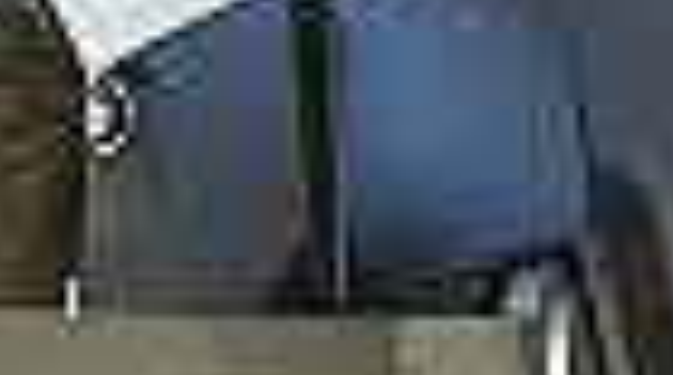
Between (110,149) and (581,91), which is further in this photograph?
(110,149)

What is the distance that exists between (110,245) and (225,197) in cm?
11.7

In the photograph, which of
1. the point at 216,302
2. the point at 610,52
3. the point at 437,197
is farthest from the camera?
the point at 216,302

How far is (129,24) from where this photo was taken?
1.04 meters

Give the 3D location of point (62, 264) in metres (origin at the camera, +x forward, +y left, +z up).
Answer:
(0.361, 0.110, -0.031)

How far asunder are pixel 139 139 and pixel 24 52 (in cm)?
34.3

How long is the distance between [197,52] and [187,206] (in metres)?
0.11

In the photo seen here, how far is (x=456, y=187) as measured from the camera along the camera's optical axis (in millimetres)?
554

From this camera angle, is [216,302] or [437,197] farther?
[216,302]

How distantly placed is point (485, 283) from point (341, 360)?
16.4 cm

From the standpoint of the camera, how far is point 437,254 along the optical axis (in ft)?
1.84

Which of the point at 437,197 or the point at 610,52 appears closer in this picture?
the point at 610,52

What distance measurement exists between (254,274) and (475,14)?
0.23 metres

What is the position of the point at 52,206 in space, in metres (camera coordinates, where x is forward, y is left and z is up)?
(0.349, 0.110, -0.007)

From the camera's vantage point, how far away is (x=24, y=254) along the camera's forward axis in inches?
13.56

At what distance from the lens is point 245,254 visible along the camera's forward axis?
62.1cm

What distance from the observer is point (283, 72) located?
612 mm

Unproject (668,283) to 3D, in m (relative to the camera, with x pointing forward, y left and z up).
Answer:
(0.426, -0.167, -0.048)

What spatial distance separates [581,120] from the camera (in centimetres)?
47.3

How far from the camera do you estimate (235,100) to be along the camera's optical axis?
2.072 ft

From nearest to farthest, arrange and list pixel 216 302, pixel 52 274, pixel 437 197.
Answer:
pixel 52 274
pixel 437 197
pixel 216 302

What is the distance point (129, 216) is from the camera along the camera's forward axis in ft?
2.23

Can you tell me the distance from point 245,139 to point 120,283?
0.16 meters
